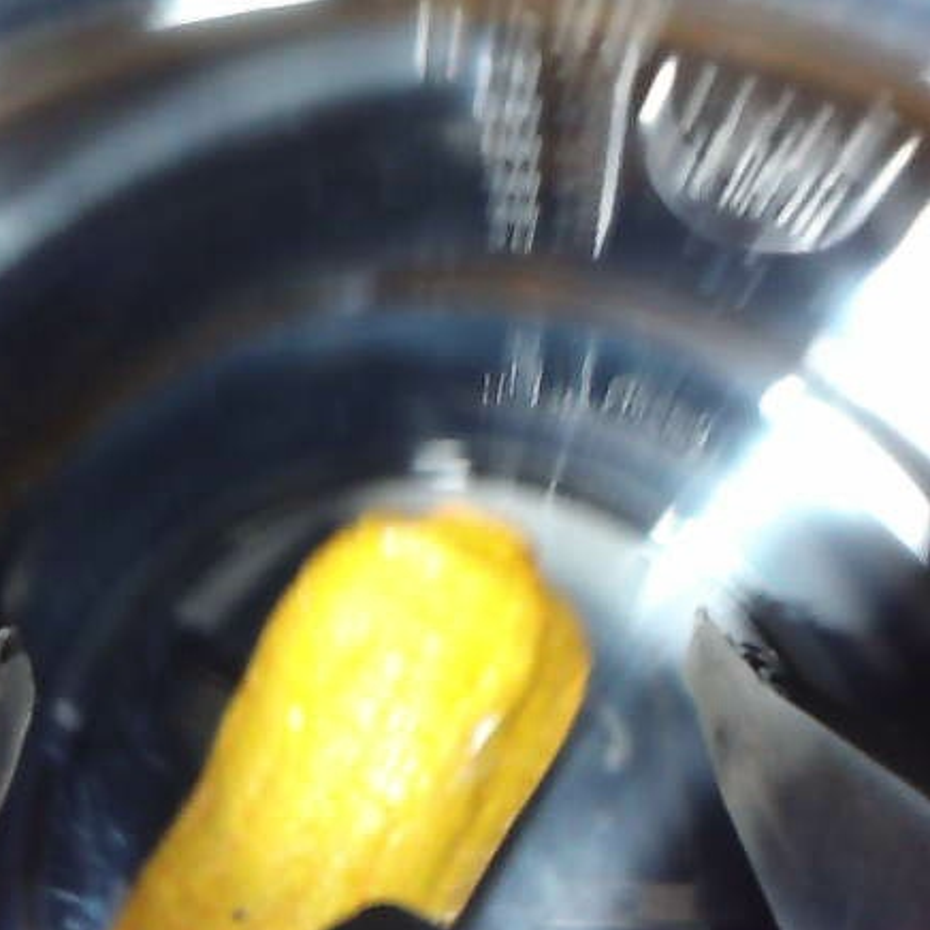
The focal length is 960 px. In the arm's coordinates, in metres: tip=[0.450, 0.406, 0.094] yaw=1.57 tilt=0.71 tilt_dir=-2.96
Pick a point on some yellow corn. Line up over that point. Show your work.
Yellow corn: pixel (393, 730)
Going straight down, the gripper lands at: (368, 658)
Offset right in the picture ≈ 0.006 m
Offset up in the picture ≈ -0.011 m
Picture right, in the arm's axes = (cos(yaw), sin(yaw)) = (cos(1.57), sin(1.57)) = (0.001, 1.000)
Picture up, in the arm's axes = (-sin(yaw), cos(yaw)) = (-1.000, 0.001)
Move = offset right × picture right + offset up × picture up = 0.006 × (0.001, 1.000) + (-0.011) × (-1.000, 0.001) = (0.011, 0.006) m
Goal = tip + move = (0.450, 0.406) + (0.011, 0.006) = (0.461, 0.412) m
Length of the move = √(0.011² + 0.006²) = 0.013 m
Already lined up (within 0.02 m)? 0.013 < 0.02, so yes
